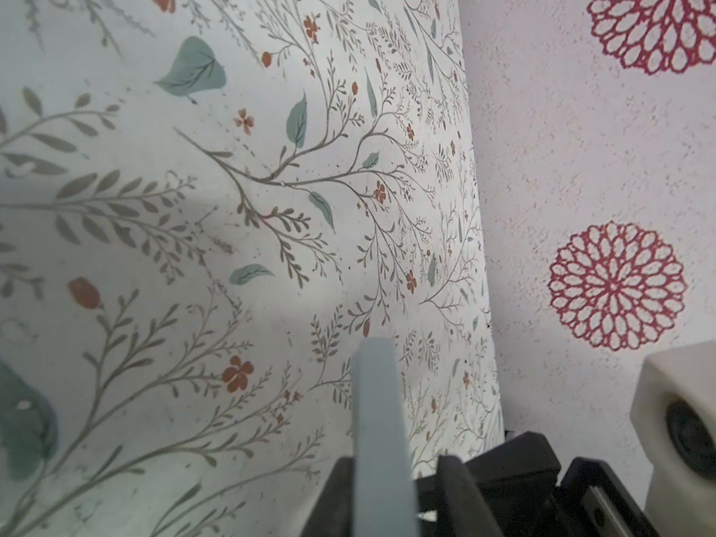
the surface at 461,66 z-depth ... 51.3 cm
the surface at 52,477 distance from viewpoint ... 11.3 cm
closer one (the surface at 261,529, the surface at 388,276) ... the surface at 261,529
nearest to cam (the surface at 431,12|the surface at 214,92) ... the surface at 214,92
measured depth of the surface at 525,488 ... 15.2 cm
